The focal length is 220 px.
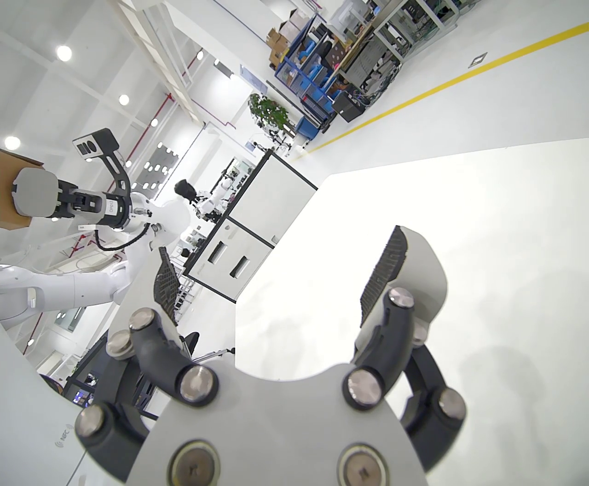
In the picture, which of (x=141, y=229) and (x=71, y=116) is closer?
(x=141, y=229)

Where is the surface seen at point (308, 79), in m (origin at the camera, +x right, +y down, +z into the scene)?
(0.319, -2.243, 3.185)

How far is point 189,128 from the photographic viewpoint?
5.224 metres

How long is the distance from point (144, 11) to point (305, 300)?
176.72 inches

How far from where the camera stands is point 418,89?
7.469 ft

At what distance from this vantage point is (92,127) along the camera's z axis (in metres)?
3.801

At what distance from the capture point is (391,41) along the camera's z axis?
3.037 metres

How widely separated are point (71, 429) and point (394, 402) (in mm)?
471

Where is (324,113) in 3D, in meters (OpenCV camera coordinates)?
(0.627, -2.018, 3.725)

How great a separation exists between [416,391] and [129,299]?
0.113 meters

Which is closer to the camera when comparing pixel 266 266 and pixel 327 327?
pixel 327 327

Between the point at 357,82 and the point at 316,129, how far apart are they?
132.9 cm

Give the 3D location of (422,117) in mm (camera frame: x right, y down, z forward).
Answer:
(1206, -1021, 1895)

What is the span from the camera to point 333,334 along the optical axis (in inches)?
12.91

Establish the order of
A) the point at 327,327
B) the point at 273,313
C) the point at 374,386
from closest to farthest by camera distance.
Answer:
the point at 374,386
the point at 327,327
the point at 273,313

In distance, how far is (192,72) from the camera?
4929 millimetres

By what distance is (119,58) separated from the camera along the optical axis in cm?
338.7

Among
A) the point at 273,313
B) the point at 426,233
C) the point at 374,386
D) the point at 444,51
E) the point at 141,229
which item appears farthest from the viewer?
the point at 444,51

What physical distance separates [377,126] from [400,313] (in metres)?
3.169

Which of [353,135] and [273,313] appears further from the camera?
[353,135]

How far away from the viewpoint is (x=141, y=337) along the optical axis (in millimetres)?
68

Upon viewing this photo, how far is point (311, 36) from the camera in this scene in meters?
3.118

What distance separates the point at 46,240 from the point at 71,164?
1.740 metres
